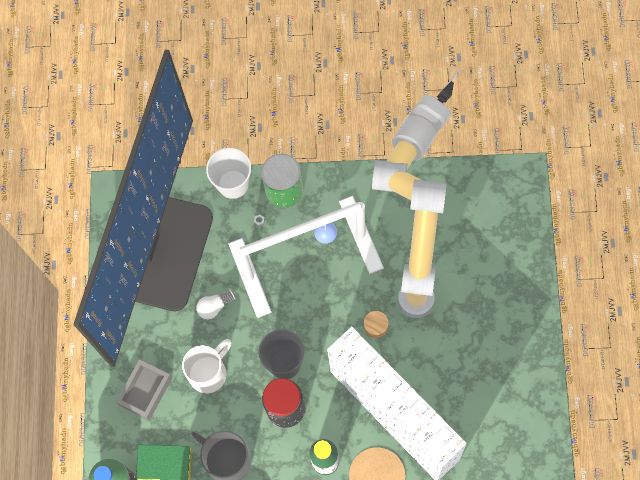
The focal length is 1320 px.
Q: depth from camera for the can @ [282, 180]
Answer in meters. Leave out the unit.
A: 2.49
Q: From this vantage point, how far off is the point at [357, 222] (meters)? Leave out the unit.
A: 2.47
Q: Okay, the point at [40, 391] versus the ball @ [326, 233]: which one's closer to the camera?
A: ball @ [326, 233]
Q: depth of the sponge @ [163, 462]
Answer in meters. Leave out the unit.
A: 2.41
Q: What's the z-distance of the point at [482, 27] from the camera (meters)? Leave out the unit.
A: 3.67
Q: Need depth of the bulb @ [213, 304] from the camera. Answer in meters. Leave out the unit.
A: 2.49
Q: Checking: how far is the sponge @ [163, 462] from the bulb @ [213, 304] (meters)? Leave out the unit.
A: 0.31
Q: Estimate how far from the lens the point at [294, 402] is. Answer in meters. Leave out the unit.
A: 2.34
